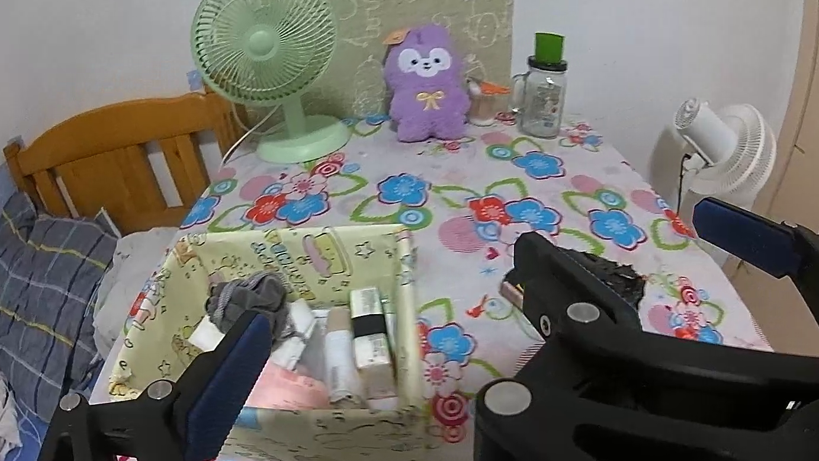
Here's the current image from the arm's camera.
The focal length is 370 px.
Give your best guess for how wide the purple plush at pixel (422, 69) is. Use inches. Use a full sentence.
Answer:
To fit around the purple plush at pixel (422, 69), the fingers should spread 5.0 in.
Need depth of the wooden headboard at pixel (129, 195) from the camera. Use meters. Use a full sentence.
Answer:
The wooden headboard at pixel (129, 195) lies at roughly 0.753 m from the camera.
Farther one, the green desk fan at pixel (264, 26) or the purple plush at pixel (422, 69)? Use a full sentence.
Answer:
Comparing the green desk fan at pixel (264, 26) with the purple plush at pixel (422, 69), the object at greater depth is the purple plush.
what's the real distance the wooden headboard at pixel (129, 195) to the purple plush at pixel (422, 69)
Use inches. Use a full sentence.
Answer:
In the real scene, the wooden headboard at pixel (129, 195) and the purple plush at pixel (422, 69) are separated by 31.7 in, point to point.
